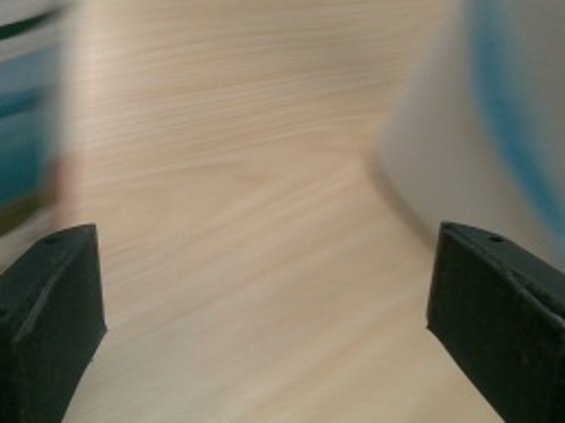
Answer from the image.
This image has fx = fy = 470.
Range to the spot at pixel (513, 371)? -> ~80 millimetres
How far from the camera would you say the spot at pixel (81, 212) is? -> ~202 millimetres
Determine the distance from the spot at pixel (542, 208) to the spot at pixel (513, 371). -> ~174 millimetres
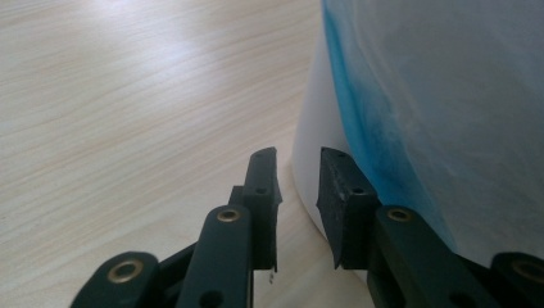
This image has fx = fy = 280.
Range to the spot at pixel (82, 157)? -> ~169 millimetres
How far from the camera would you say the spot at pixel (230, 27) is? -> ~261 millimetres
Determine the distance from the spot at pixel (344, 135) to the spot at pixel (171, 50). -> ~188 millimetres
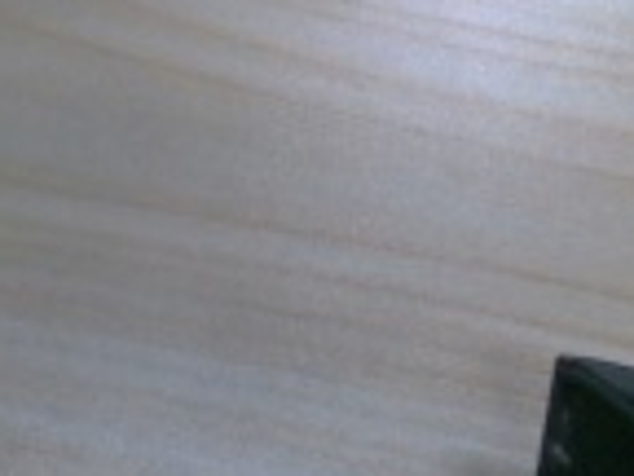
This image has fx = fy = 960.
Range to the spot at pixel (587, 59)? -> ~160 millimetres
How far from the camera would you say the spot at pixel (367, 46) is? -> ~154 millimetres
Determine the distance from the spot at pixel (468, 37) to the spot at pixel (367, 46). -> ~16 millimetres
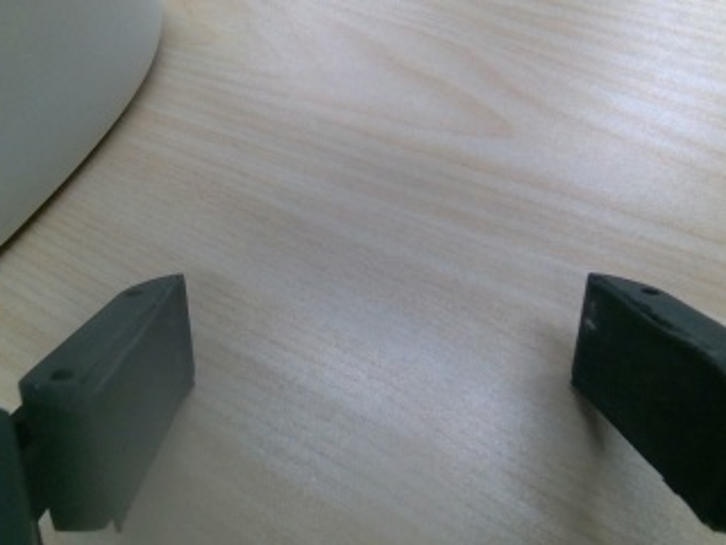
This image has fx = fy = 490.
Range to the spot at pixel (404, 253)? -> ~124 millimetres
How far from the camera would you say the spot at pixel (402, 225) is? -> ~128 millimetres
Determine the distance from the spot at pixel (534, 148) to the spot at pixel (529, 80). -> ~28 millimetres
